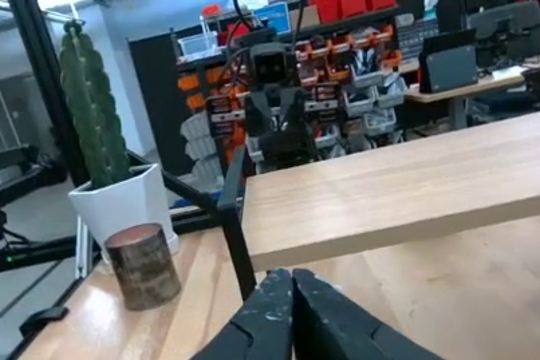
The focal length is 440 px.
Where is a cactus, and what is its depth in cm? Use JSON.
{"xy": [83, 70], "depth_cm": 61.6}
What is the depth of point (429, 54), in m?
2.150
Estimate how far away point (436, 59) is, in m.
2.154
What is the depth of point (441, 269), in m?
0.466
